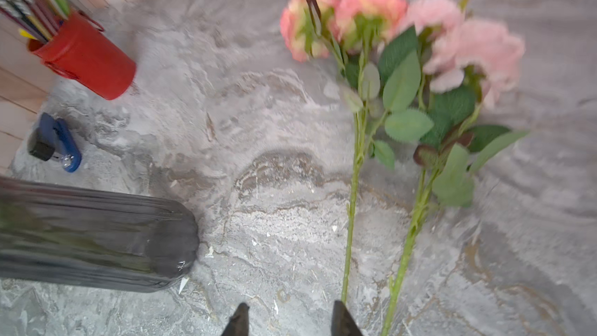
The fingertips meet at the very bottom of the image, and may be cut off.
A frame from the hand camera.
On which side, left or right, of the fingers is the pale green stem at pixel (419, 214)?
right
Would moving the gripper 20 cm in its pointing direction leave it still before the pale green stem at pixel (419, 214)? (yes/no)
no
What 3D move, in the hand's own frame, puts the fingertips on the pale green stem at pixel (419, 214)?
right: 10.8 cm, down: 2.6 cm, forward: 10.8 cm
